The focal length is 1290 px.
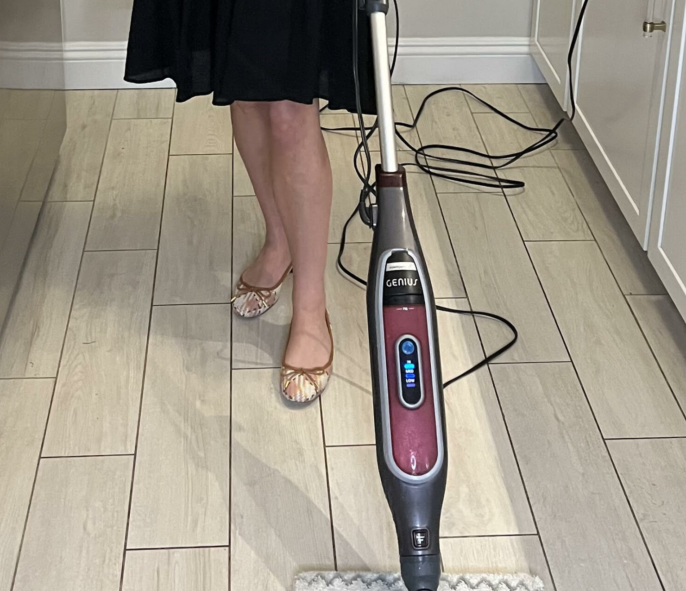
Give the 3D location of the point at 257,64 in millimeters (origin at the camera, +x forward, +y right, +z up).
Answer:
(2008, -133, 359)

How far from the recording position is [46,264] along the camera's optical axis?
8.51 feet

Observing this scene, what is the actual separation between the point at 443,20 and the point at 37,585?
7.12ft

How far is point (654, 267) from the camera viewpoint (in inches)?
96.3

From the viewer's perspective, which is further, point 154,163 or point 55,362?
point 154,163

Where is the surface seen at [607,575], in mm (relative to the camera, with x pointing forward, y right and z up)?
(1816, 364, -385)

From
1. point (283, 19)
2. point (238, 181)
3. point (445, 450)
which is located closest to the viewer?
point (445, 450)

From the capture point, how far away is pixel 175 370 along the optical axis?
2.26 metres

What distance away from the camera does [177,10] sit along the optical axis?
6.78 feet

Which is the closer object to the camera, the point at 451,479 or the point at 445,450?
the point at 445,450

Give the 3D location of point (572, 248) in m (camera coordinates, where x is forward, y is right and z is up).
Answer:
(2.70, 0.47, 0.10)

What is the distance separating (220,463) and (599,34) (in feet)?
4.31

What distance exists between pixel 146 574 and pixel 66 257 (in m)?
1.00

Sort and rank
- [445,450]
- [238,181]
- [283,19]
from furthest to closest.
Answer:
[238,181]
[283,19]
[445,450]

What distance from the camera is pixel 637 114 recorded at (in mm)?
2484

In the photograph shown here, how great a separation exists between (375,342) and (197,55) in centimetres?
72

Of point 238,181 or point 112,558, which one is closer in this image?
point 112,558

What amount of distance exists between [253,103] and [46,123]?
66 cm

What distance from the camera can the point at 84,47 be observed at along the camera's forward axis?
11.3ft

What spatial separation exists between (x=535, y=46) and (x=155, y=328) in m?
1.53

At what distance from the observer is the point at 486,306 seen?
8.16ft

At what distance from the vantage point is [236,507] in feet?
6.31

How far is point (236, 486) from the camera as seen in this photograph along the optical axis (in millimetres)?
1970
